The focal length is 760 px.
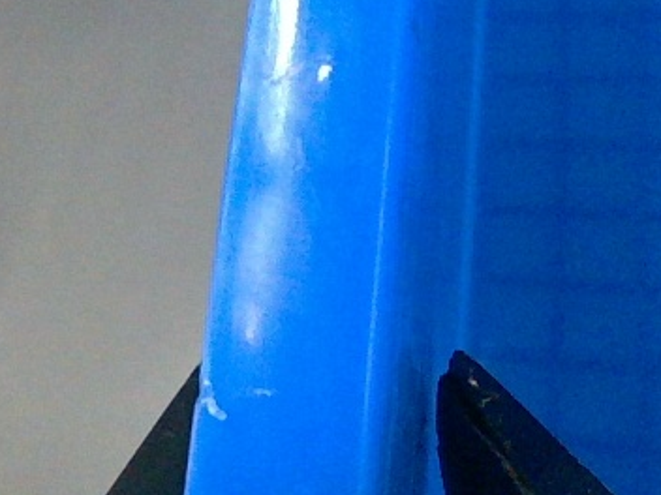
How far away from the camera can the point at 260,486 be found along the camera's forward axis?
62 mm

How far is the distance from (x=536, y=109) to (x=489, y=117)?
0.044 feet

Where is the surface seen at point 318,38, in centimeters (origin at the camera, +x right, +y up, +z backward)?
(-0.1, 1.9, -6.9)

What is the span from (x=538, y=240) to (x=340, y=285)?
161 mm

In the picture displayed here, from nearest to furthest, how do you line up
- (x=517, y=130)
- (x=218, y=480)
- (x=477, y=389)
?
(x=218, y=480) < (x=477, y=389) < (x=517, y=130)

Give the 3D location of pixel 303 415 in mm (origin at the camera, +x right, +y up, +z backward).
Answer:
(-2, -14, -64)

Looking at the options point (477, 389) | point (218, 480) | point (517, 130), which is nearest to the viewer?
point (218, 480)

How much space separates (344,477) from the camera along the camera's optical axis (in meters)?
0.065

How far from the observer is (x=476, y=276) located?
0.223 meters

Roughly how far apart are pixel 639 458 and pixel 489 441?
129 mm

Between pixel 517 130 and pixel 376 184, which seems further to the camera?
pixel 517 130

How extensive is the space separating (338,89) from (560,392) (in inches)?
6.00

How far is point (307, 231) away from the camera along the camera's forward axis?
0.221ft

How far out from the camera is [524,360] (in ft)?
0.668

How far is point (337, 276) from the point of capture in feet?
0.220

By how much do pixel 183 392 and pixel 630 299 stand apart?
0.520 feet

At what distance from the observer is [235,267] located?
2.64 inches

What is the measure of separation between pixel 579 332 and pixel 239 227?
15.7 centimetres

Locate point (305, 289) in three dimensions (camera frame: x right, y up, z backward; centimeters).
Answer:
(-0.2, -0.4, -6.7)

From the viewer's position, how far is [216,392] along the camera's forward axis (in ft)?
0.210

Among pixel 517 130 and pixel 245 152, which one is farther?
pixel 517 130

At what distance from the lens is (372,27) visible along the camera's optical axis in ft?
0.228

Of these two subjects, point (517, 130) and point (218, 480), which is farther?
point (517, 130)
